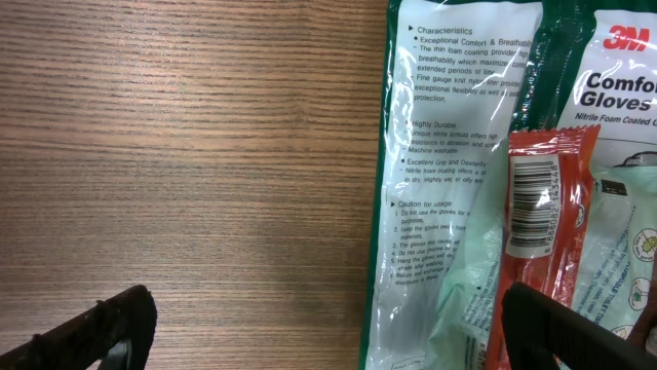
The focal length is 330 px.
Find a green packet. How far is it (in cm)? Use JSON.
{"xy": [610, 298], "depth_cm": 12.6}
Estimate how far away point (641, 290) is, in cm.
12.5
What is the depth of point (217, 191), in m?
0.149
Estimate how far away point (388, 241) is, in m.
0.142
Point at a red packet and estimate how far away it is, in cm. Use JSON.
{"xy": [550, 180], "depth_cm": 10.0}
